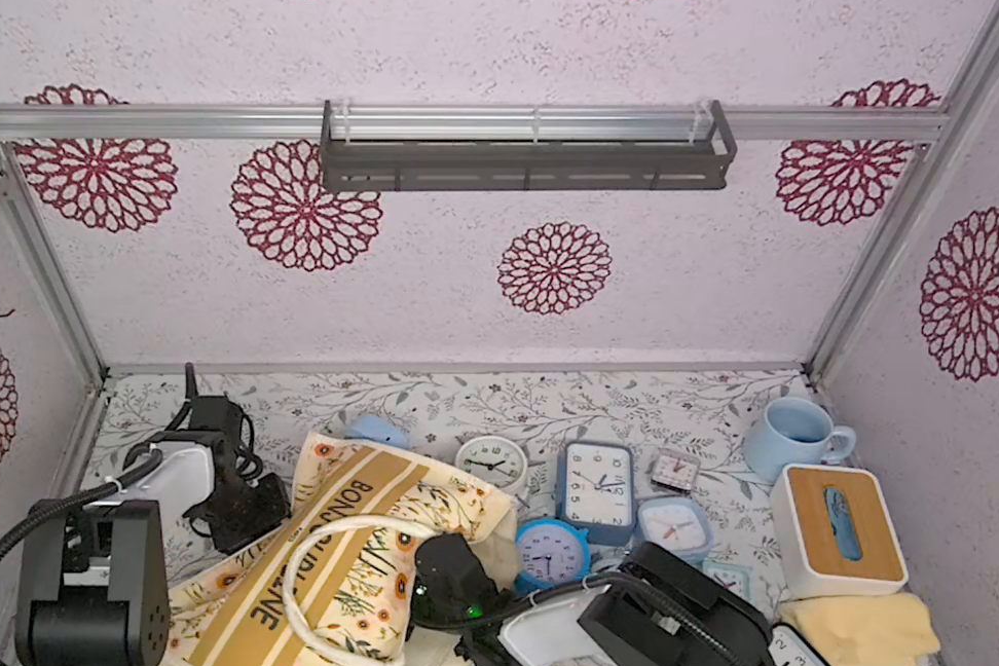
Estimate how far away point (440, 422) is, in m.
1.171
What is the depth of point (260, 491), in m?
0.925
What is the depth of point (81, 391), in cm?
126.6
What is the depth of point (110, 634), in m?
0.541
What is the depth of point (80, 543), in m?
0.589
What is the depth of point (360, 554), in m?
0.837
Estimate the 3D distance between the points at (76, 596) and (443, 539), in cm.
38.0
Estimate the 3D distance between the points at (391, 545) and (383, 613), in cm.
7.5
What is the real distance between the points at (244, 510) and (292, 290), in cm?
41.8
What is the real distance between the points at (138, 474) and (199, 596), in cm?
27.2
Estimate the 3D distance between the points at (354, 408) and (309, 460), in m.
0.216
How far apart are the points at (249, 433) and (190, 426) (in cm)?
8.4
